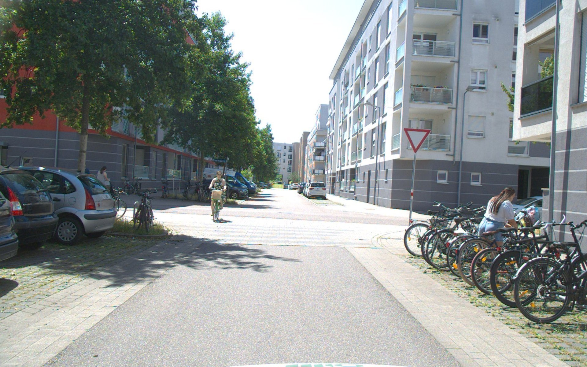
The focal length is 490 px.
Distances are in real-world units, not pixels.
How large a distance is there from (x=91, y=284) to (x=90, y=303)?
1.28 meters

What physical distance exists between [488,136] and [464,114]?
1.99 m

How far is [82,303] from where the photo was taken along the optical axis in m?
6.00

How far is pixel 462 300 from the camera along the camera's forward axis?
6674 mm

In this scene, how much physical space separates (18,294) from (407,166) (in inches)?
1106

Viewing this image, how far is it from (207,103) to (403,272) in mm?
24002

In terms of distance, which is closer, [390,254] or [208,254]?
[208,254]

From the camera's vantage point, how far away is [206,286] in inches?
278

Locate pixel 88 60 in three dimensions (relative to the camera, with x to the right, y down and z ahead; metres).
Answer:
(-5.21, -2.84, 12.25)

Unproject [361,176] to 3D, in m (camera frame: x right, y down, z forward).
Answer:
(5.84, -0.39, 45.33)

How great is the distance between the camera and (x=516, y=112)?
15825mm

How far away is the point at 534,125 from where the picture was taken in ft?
48.1

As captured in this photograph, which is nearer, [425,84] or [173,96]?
[173,96]

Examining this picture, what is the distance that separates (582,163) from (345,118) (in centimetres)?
4750

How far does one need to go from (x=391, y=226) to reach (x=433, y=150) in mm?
15628

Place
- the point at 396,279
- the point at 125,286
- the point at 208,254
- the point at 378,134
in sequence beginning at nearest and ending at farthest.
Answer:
1. the point at 125,286
2. the point at 396,279
3. the point at 208,254
4. the point at 378,134

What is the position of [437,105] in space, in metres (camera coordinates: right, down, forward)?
(8.76, -4.50, 30.97)

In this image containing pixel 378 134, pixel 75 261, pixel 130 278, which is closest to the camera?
pixel 130 278

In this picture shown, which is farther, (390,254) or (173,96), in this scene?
(173,96)

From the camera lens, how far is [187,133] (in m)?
33.1

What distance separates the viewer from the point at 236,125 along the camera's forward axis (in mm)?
35059

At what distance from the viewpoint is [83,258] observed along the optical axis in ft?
29.4

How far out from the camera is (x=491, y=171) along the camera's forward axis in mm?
31117
